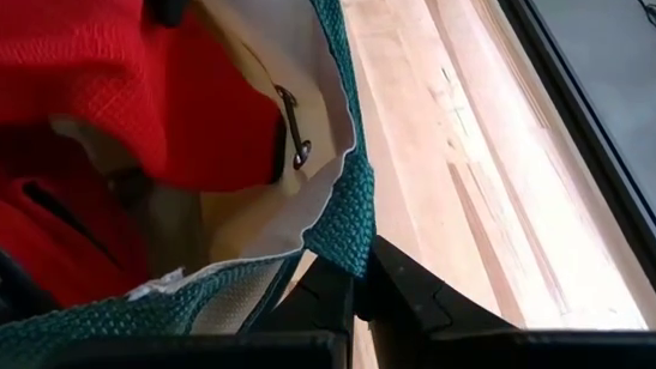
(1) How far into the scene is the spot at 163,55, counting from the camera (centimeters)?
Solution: About 11.1 centimeters
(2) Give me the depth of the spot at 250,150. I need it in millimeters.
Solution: About 124 millimeters
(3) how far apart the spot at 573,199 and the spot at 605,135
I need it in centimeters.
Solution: About 8.0 centimeters
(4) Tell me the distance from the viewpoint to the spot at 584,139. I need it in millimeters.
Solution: About 345 millimeters
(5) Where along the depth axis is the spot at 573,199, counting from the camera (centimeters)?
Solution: About 31.1 centimeters
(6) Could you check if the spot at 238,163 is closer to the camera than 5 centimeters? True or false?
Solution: False
